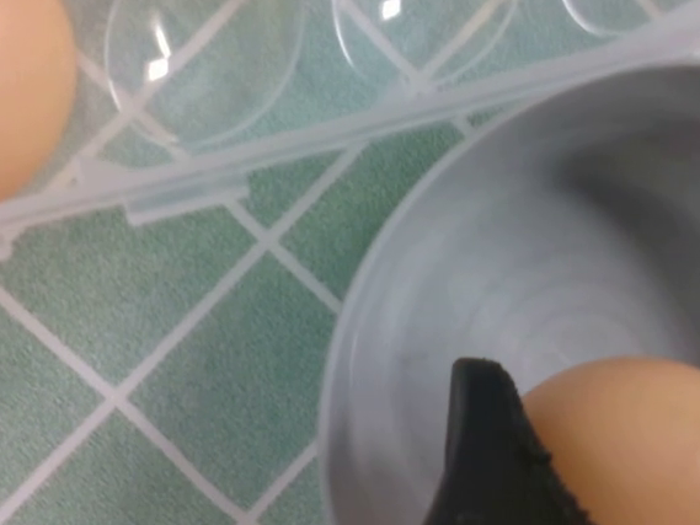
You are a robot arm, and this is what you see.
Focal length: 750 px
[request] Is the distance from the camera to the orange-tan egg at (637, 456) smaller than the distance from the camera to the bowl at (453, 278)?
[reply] yes
